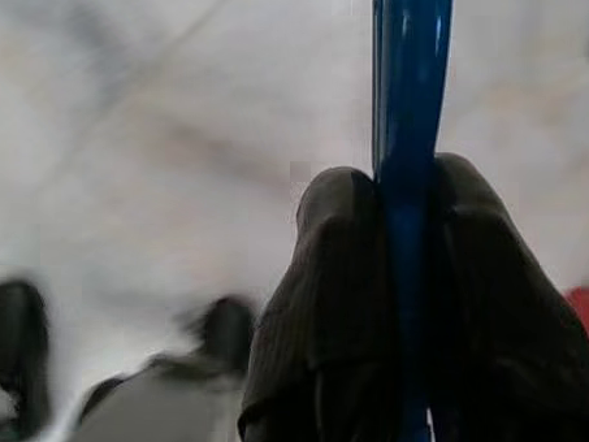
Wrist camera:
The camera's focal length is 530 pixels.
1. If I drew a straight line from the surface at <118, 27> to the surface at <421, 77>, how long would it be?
The direct distance between the surface at <118, 27> and the surface at <421, 77> works out to 64.3cm.
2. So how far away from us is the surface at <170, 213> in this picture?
From the lens, the surface at <170, 213> is about 63.5cm away.
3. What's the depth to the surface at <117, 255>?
From where the picture was taken, the surface at <117, 255> is about 64.0cm away.
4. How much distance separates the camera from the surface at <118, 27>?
The depth of the surface at <118, 27> is 63.3cm.
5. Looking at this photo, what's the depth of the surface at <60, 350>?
Along the camera's viewing axis, the surface at <60, 350> is 64.8cm out.
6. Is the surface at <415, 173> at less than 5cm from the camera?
No
